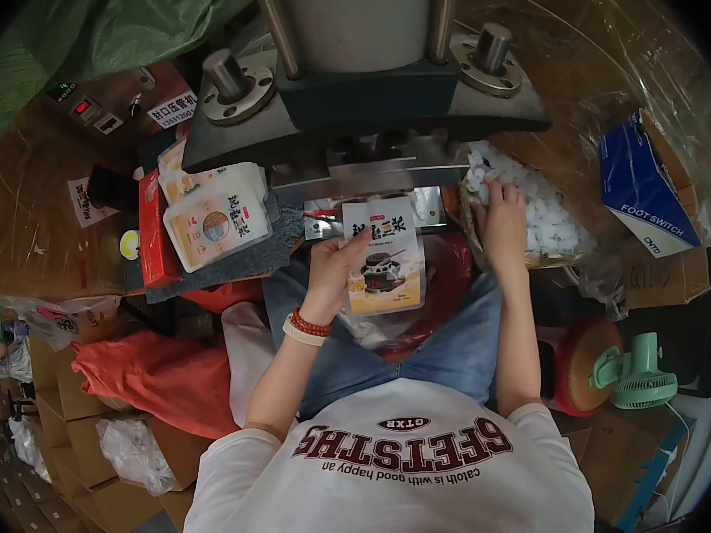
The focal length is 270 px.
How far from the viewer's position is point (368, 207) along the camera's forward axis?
37.1 cm

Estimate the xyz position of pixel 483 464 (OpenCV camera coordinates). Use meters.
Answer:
(0.127, 0.190, 0.192)

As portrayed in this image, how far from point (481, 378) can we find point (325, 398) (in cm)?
31.5

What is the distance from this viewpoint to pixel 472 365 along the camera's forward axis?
478 millimetres

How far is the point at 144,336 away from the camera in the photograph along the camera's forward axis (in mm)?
472

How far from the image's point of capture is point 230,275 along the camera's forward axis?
0.417 metres

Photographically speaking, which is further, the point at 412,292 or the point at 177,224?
the point at 177,224

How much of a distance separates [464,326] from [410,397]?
25.6 cm

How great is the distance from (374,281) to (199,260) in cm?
30.6

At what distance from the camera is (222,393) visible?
0.765 meters

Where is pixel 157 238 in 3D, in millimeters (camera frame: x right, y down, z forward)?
(-352, -54, 392)

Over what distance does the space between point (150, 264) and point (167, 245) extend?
0.047m

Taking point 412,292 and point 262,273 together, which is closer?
point 412,292

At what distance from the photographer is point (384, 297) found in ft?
1.186

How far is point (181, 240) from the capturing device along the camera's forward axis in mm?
412

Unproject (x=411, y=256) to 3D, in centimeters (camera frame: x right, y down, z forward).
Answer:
(7.2, -1.3, 34.9)

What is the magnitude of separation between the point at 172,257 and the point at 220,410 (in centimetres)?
59.0

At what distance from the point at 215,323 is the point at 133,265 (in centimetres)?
74.2

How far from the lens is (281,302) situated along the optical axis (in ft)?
1.886

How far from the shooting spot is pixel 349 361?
1.773ft
